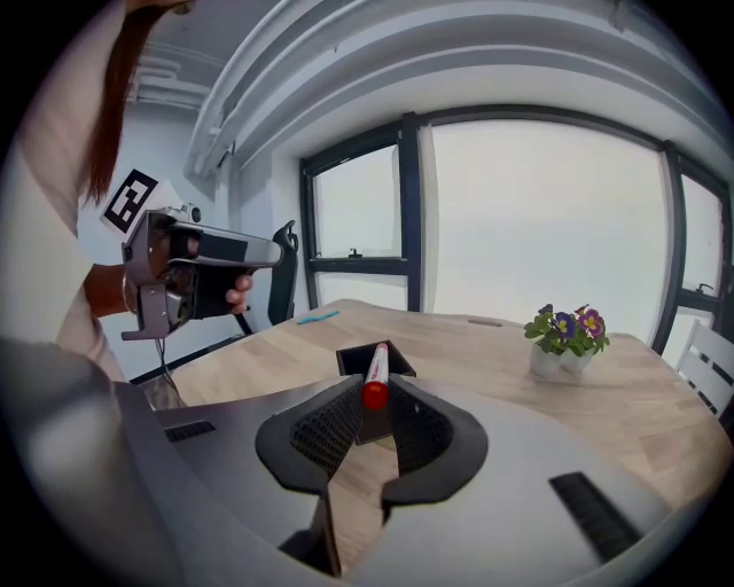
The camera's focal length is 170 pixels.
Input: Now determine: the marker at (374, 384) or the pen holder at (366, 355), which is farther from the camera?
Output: the pen holder
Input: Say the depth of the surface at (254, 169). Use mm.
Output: 1120 millimetres
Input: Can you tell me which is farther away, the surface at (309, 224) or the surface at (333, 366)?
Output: the surface at (309, 224)
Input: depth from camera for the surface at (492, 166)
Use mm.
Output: 663 millimetres
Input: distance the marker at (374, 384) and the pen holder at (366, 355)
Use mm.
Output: 165 millimetres
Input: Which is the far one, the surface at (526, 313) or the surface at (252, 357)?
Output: the surface at (526, 313)
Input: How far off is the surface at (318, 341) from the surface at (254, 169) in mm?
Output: 1616 millimetres
